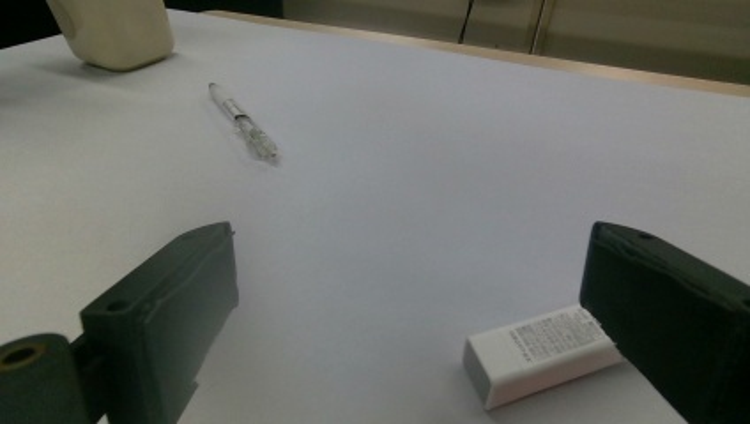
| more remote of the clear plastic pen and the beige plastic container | the beige plastic container |
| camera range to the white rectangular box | 0.127m |
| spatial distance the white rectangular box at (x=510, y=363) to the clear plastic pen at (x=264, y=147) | 0.210m |
